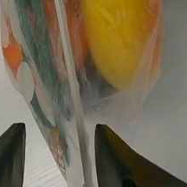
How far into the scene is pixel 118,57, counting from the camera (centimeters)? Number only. 22.9
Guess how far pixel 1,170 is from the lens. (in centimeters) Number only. 9.1
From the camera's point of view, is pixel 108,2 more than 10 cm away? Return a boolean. True
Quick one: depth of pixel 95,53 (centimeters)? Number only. 22.7
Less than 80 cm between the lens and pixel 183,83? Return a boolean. True
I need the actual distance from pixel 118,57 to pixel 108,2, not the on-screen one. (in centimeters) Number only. 3.7
